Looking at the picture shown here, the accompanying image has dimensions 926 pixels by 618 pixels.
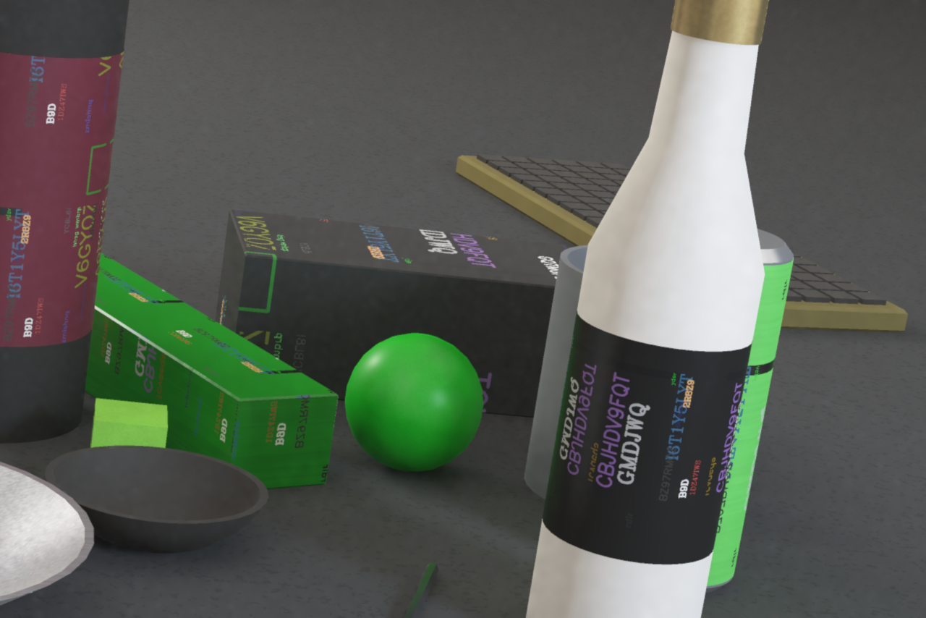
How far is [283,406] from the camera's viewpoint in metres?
0.907

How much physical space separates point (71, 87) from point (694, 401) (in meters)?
0.283

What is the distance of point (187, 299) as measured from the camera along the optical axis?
3.845 ft

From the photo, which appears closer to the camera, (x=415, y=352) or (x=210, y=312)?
(x=415, y=352)

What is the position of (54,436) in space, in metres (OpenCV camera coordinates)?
(-0.164, 0.051, 0.937)

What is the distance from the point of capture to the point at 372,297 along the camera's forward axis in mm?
1033

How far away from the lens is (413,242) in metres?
1.091

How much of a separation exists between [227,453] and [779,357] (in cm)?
42.6

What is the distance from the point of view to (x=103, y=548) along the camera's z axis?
2.720 ft

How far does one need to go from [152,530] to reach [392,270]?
255mm

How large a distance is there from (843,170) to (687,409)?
1.114 meters

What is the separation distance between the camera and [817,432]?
3.642 ft

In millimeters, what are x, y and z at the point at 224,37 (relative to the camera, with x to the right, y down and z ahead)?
(-209, -238, 2040)

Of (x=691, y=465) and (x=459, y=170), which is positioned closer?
(x=691, y=465)

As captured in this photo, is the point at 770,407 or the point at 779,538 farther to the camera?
the point at 770,407

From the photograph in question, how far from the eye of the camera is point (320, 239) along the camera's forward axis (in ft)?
3.505

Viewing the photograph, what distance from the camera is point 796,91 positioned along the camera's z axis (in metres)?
2.250

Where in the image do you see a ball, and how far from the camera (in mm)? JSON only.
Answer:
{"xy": [414, 402], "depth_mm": 931}
